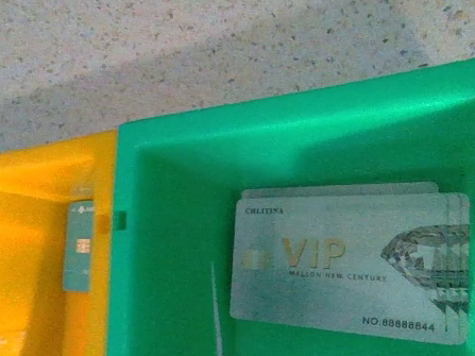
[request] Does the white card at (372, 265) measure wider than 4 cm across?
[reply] yes
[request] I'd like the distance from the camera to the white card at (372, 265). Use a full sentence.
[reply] The distance from the camera to the white card at (372, 265) is 15.8 cm.
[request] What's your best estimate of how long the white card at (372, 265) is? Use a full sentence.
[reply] At its longest, the white card at (372, 265) measures roughly 9.1 cm.
